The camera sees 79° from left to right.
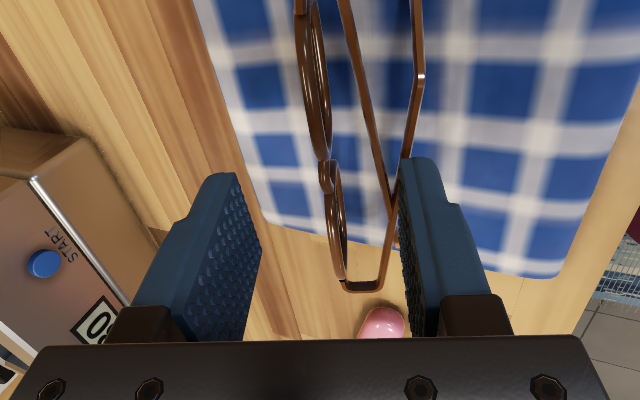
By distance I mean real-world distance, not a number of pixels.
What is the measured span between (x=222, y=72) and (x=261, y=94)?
0.065 feet

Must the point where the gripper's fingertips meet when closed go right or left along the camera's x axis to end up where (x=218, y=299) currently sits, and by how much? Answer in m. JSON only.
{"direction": "left", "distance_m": 0.028}

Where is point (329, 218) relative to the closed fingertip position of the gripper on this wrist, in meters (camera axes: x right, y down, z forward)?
(0.003, 0.004, 0.017)

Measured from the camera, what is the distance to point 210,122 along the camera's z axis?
217 mm

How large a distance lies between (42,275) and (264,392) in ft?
0.82

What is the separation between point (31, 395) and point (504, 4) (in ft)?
0.50

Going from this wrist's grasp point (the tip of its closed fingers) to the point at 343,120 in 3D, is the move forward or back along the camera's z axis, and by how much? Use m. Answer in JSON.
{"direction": "forward", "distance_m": 0.042}

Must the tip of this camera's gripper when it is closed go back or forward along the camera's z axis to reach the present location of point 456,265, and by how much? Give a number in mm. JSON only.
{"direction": "back", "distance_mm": 50}

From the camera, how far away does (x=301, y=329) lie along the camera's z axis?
340 mm

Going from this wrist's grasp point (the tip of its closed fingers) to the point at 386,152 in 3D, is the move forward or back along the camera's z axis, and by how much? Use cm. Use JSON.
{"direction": "forward", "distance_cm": 4.5}

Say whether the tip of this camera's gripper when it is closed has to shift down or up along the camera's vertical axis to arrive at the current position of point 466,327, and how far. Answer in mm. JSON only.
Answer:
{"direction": "down", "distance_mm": 20}

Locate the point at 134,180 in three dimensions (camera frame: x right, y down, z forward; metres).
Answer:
(-0.137, -0.014, 0.286)

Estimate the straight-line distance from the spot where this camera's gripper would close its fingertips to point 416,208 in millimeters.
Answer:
41

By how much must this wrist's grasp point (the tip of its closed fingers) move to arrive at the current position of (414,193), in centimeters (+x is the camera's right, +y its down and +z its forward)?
(2.4, -0.5, -2.9)

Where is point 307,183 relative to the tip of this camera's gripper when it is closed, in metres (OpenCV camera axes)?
(-0.008, -0.012, 0.075)

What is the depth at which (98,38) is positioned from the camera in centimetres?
20.8

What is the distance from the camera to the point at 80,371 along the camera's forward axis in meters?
0.07

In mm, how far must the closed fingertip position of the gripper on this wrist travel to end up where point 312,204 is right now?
84

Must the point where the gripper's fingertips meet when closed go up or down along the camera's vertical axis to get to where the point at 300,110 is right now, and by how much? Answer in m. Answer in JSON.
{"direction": "up", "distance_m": 0.044}

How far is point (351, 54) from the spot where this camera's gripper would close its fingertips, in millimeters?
50
